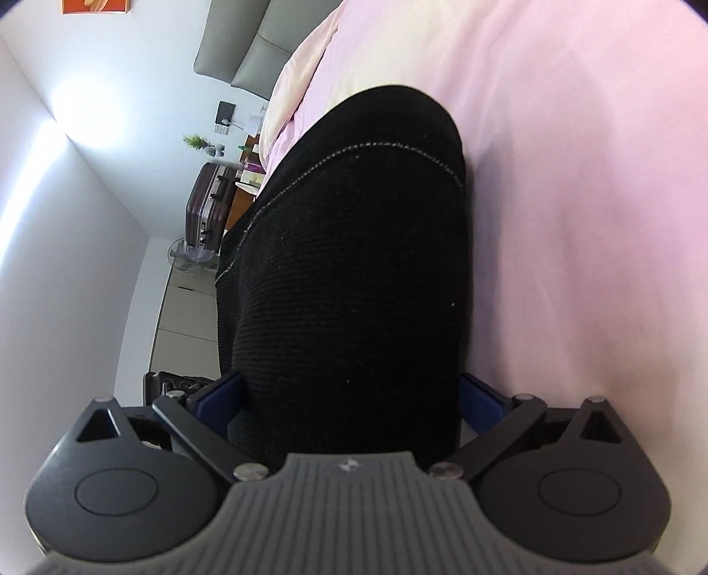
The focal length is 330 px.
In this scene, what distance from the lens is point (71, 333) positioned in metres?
1.99

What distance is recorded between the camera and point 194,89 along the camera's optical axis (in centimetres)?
136.3

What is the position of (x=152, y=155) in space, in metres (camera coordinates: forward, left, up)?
(1.861, 1.371, 0.975)

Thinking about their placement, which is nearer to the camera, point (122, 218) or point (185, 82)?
point (185, 82)

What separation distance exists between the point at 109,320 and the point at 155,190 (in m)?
1.34

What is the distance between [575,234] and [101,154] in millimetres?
2724

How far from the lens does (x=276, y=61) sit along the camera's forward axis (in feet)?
3.32

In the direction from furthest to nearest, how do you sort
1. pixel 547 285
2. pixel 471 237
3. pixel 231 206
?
1. pixel 231 206
2. pixel 471 237
3. pixel 547 285

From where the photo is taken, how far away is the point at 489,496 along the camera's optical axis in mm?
50

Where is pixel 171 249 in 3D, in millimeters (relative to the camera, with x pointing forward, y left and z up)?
(3008, 1819, 458)

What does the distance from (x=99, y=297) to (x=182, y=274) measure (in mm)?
971

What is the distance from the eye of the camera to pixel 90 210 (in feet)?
6.66

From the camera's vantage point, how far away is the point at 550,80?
0.11m

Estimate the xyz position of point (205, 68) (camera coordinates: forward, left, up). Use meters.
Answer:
(1.129, 0.647, 1.023)

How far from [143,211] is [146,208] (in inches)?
3.65

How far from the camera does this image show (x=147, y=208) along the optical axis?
2.54 m

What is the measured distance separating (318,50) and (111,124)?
1744 mm

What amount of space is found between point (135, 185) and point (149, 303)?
1.32 meters

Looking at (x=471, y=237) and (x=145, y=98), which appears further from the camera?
(x=145, y=98)

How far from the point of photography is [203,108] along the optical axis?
151.0 centimetres

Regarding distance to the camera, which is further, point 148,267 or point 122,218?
point 148,267

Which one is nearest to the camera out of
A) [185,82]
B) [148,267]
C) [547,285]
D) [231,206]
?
[547,285]

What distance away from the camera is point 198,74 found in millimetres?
1267
